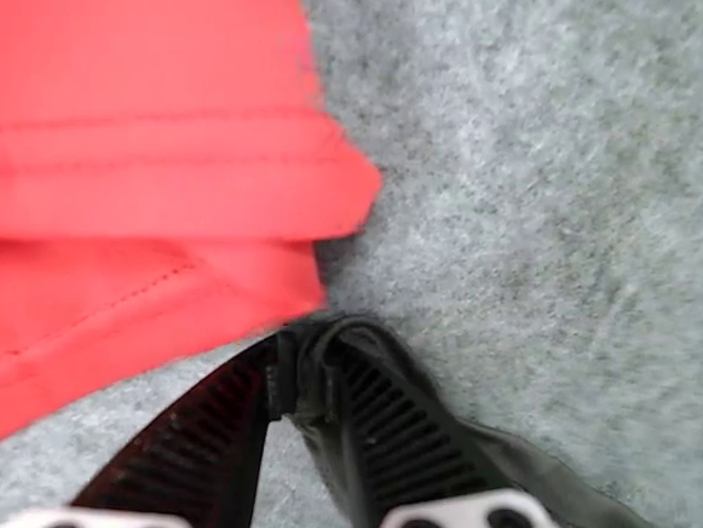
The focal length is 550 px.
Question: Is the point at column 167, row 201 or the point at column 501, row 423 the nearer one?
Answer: the point at column 167, row 201

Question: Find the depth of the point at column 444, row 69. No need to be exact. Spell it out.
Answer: eleven centimetres

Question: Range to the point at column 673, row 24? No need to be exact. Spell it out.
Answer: eleven centimetres

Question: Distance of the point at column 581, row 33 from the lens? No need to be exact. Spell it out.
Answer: eleven centimetres

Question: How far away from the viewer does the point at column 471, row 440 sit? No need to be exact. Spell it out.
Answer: nine centimetres

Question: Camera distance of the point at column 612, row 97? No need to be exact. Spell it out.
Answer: eleven centimetres

